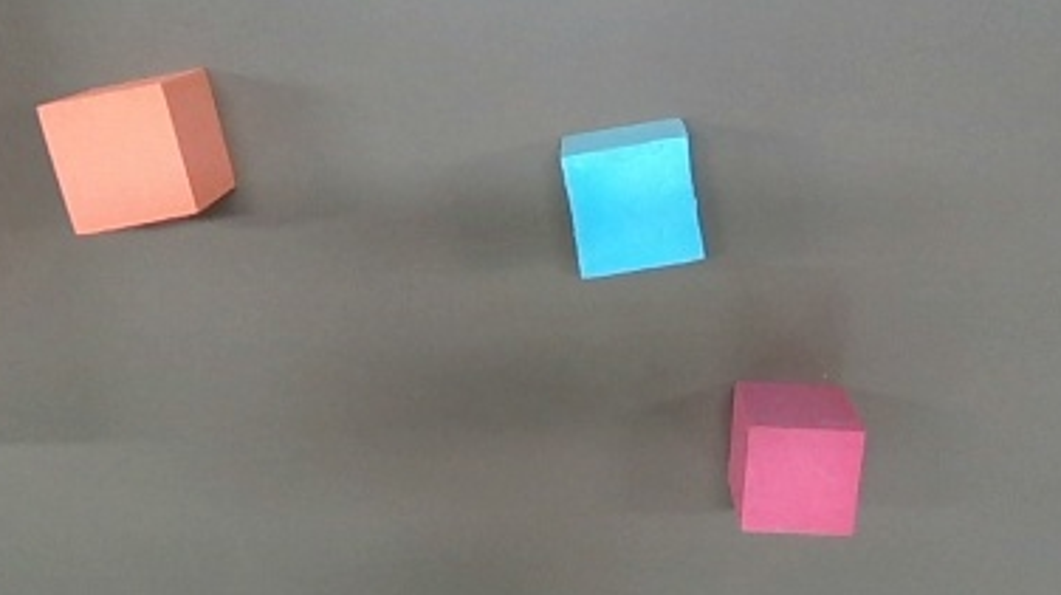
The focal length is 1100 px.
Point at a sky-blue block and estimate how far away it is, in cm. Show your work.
Location: (630, 181)
Edges: (571, 208), (691, 189)
Apparent size = √((691 − 571)² + (208 − 189)²) = 121 px
Real size ≈ 5.6 cm
Depth = focal length × real size ÷ apparent size = 1100 × 5.6 ÷ 121 = 50.9 cm
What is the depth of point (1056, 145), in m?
0.563
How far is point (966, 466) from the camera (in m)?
0.615
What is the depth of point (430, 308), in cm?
58.6
